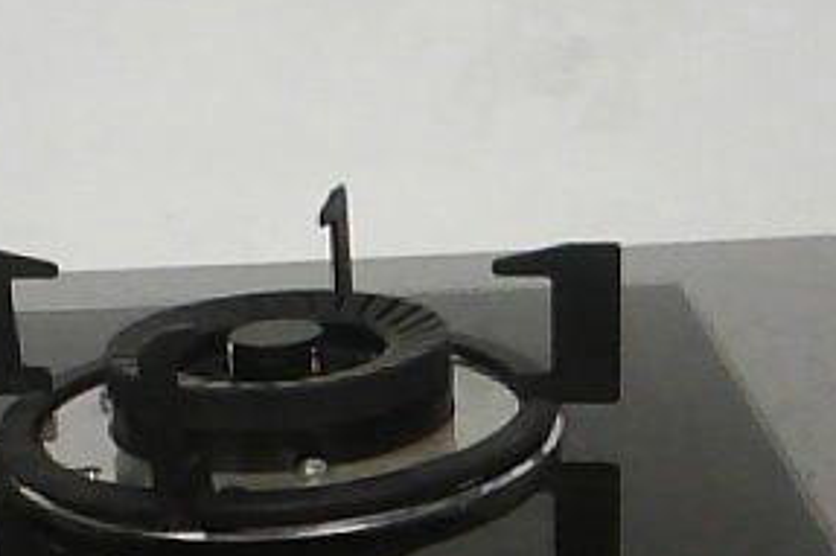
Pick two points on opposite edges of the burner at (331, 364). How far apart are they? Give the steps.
Actual span ≈ 19.5 cm
Edges: (3, 417), (616, 319)
Span in the image = √((616 - 3)² + (417 - 319)²) = 621 px
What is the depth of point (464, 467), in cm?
39.6
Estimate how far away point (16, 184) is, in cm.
72.4
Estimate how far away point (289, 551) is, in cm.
37.4
